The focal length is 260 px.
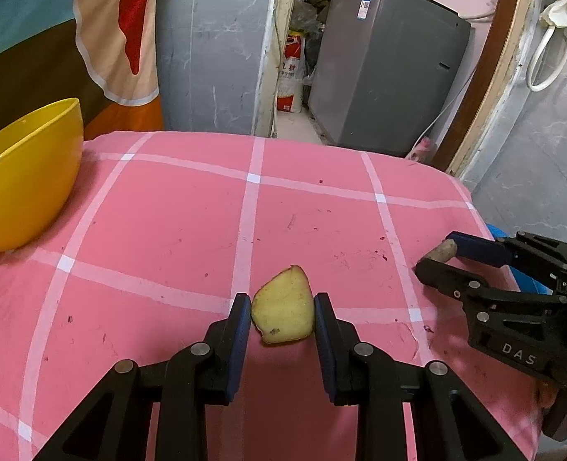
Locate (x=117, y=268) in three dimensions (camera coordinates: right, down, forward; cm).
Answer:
(-9.0, 2.0, 11.7)

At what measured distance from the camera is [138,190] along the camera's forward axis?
153 millimetres

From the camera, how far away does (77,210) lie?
0.13 meters

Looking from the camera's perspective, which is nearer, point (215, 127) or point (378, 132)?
point (215, 127)

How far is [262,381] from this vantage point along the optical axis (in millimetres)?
100

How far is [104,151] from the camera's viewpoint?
0.17m

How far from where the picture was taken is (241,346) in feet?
0.29

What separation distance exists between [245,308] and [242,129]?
0.58m

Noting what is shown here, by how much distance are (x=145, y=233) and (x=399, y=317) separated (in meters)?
0.16

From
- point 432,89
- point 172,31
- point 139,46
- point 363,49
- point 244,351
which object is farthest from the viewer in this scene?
point 432,89

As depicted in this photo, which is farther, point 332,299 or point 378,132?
point 378,132

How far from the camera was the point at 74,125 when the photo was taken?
111 millimetres

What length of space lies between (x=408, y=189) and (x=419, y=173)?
0.04m

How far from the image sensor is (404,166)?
243mm

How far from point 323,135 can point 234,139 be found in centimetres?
109.8

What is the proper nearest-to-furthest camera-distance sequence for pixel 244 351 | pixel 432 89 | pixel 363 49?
pixel 244 351, pixel 363 49, pixel 432 89

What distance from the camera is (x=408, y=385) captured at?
6.2 cm

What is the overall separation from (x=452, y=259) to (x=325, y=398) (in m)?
0.14

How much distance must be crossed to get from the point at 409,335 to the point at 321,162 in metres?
0.16

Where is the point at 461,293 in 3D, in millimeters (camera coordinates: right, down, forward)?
(105, 36, 120)

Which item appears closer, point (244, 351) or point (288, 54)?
point (244, 351)

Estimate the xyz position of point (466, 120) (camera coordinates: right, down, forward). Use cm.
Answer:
(64.4, -38.8, 66.4)

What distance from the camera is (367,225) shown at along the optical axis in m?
0.18
